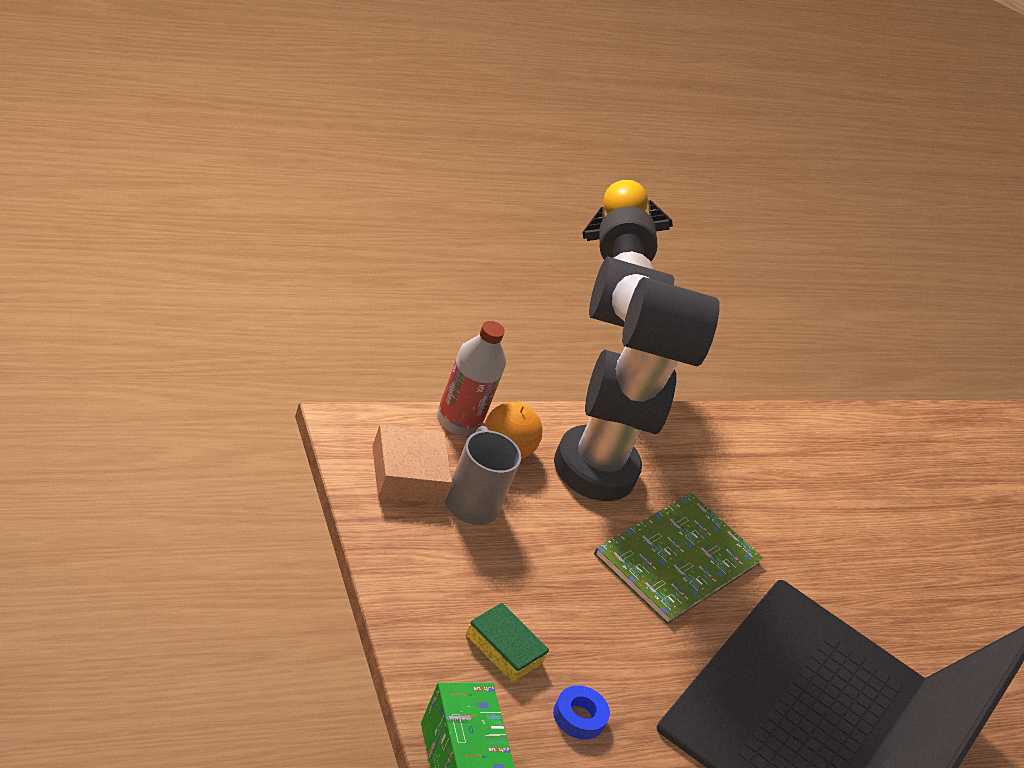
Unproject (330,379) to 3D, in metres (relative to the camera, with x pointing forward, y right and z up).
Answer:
(3.375, -0.332, 0.008)

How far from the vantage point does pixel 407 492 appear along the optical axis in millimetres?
2344

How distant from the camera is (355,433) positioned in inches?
95.18

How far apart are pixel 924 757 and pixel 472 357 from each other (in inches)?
29.71

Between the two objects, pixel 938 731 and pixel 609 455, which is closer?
pixel 938 731

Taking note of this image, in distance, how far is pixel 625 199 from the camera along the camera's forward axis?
278.7cm

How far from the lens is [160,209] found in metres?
3.585

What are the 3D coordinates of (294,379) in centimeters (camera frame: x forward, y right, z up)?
(334.7, -39.4, 0.8)

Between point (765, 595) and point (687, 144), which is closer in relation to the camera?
point (765, 595)

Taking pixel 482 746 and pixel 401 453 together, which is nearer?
pixel 482 746

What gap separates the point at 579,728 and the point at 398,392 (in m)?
1.347

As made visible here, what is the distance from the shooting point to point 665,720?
219.9cm

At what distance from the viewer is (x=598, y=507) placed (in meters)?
2.449

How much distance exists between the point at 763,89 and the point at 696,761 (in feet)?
8.917

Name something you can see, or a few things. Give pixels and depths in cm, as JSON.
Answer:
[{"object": "mug", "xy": [483, 477], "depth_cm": 230.4}, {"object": "book", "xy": [678, 557], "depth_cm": 240.6}]

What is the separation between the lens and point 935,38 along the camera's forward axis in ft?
16.641

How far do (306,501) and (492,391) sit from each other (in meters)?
0.797

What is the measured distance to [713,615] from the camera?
236.6 cm
